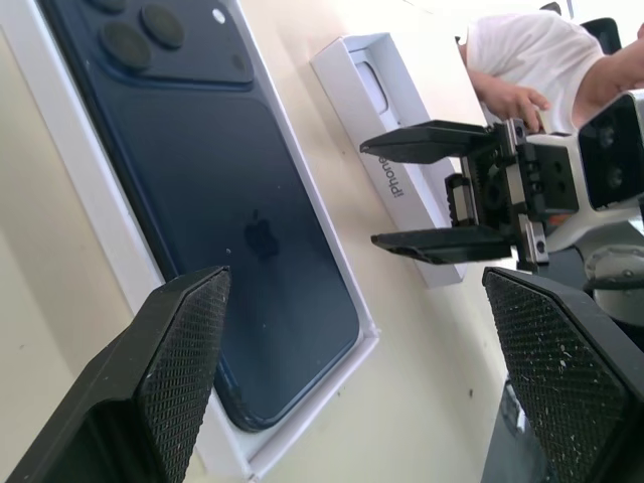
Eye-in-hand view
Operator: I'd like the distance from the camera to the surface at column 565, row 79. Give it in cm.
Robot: 90 cm
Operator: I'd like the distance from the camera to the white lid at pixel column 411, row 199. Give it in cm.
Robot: 31 cm
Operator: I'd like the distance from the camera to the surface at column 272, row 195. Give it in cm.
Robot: 18 cm
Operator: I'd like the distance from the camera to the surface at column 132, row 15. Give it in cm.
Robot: 14 cm
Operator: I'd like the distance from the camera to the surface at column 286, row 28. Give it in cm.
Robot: 30 cm
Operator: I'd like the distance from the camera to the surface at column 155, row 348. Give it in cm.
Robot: 6 cm
